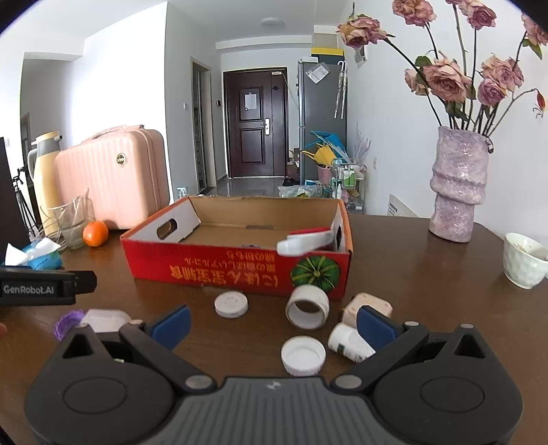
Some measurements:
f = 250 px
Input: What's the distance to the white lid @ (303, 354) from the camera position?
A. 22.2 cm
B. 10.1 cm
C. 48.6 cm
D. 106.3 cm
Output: A
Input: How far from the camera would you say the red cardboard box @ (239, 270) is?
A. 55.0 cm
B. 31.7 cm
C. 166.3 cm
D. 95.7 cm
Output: B
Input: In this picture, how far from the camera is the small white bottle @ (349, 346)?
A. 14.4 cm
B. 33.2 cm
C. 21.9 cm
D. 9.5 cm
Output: C
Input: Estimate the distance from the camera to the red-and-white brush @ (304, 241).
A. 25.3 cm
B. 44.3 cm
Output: A
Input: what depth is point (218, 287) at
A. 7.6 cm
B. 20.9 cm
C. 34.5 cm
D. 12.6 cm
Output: C
